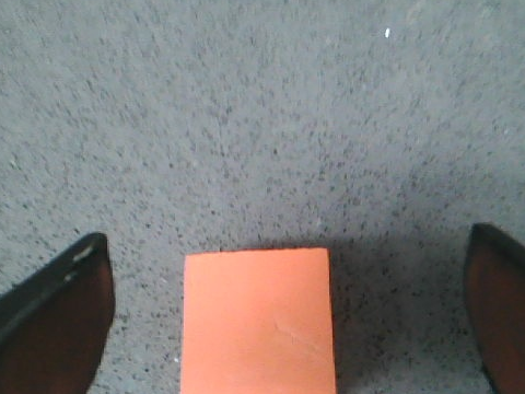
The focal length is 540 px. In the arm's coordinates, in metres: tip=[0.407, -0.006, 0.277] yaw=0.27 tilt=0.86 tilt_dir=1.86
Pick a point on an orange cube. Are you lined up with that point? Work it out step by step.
Orange cube: pixel (258, 310)
Where the gripper would land if lowered straight down: (308, 335)
Error right in the picture ≈ -0.019 m
Error up in the picture ≈ 0.009 m
Picture right, in the arm's axes = (cos(yaw), sin(yaw)) = (cos(0.27), sin(0.27)) = (0.964, 0.267)
Picture up, in the arm's axes = (-sin(yaw), cos(yaw)) = (-0.267, 0.964)
Move = error right × picture right + error up × picture up = -0.019 × (0.964, 0.267) + 0.009 × (-0.267, 0.964) = (-0.021, 0.004) m
Goal = tip + move = (0.407, -0.006) + (-0.021, 0.004) = (0.386, -0.002) m
Length of the move = √((-0.021)² + 0.004²) = 0.021 m
Lined up (within 0.02 m)? 0.021 ≥ 0.02, so no
